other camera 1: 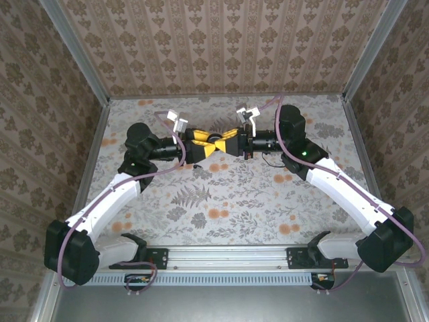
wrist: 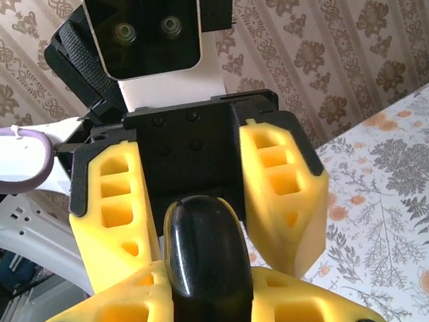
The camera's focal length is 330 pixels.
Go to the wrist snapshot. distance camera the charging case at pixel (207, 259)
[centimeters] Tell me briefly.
Approximately 7.5 cm.

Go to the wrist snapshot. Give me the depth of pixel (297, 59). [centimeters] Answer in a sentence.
The depth is 68.4 cm.

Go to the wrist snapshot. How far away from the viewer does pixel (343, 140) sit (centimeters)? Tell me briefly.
Approximately 67.6 cm.

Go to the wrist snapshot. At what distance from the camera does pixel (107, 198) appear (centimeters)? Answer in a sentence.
It's about 11.5 cm away.

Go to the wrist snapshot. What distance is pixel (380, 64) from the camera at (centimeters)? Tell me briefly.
71.4 cm.

